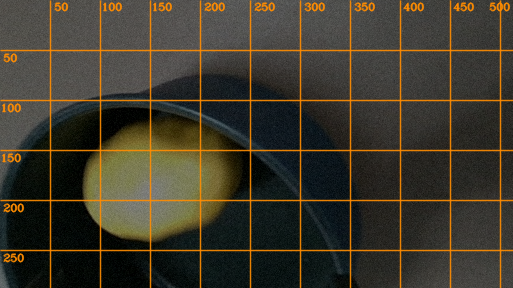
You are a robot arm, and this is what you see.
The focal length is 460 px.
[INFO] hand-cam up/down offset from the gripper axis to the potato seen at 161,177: Up by 1.1 in.
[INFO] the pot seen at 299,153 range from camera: 7.5 in.
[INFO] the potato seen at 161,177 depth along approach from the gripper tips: 1.9 in.
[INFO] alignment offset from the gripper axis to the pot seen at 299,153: Right by 1.6 in, then up by 1.6 in.
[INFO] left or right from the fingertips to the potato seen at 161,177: Left.
